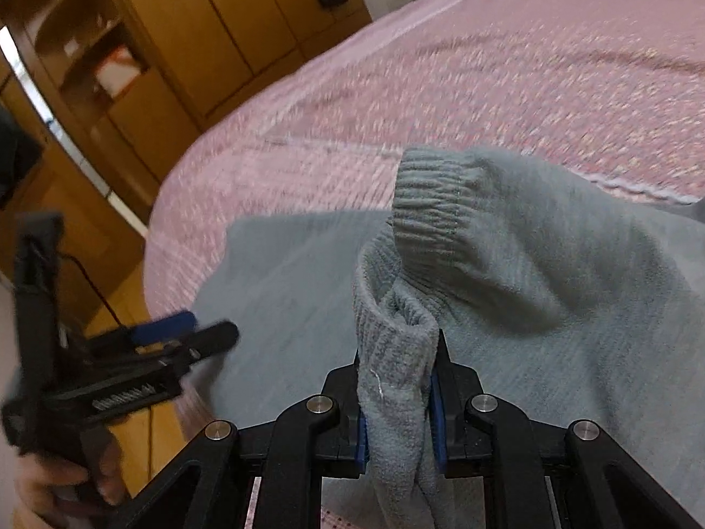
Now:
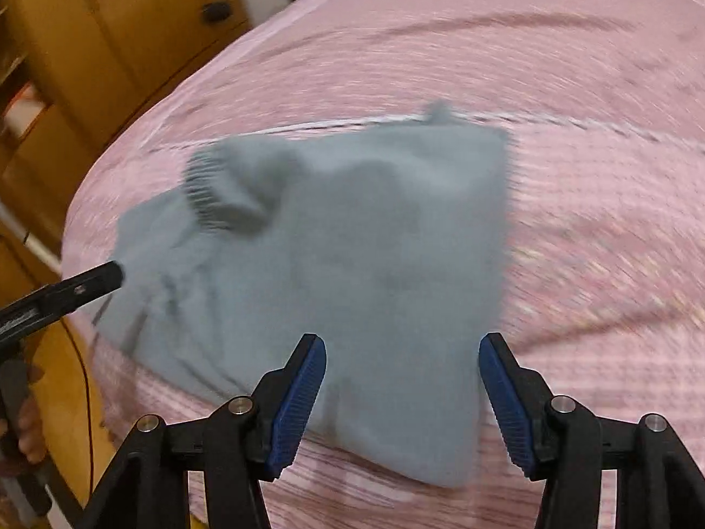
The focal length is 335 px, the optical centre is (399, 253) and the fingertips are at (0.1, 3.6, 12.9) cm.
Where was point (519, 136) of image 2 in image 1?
out of view
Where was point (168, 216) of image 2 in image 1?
[318, 249]
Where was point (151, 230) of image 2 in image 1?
[288, 263]
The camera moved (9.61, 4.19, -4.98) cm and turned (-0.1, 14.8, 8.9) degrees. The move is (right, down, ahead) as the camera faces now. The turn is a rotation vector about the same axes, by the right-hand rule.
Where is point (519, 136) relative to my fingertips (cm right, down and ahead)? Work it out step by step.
Match in image 1: out of view, so can't triangulate
Depth by eye ≈ 19.5 cm
Right of the camera ≈ 7.6 cm
Down from the camera ≈ -7.5 cm
From the fingertips = (right, down, depth) − fingertips = (7.6, -7.5, 19.5) − (0.1, 3.6, 12.9) = (7.5, -11.1, 6.6) cm
If I closed now, would that point be between the fingertips? no
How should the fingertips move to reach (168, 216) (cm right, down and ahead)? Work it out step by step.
Match in image 1: (318, 249)
Lens distortion: too large to triangulate
Depth by eye ≈ 23.5 cm
Right of the camera ≈ -19.8 cm
Down from the camera ≈ -3.2 cm
From the fingertips = (right, down, depth) − fingertips = (-19.8, -3.2, 23.5) − (0.1, 3.6, 12.9) = (-19.9, -6.8, 10.6) cm
If I closed now, would that point be between the fingertips? no
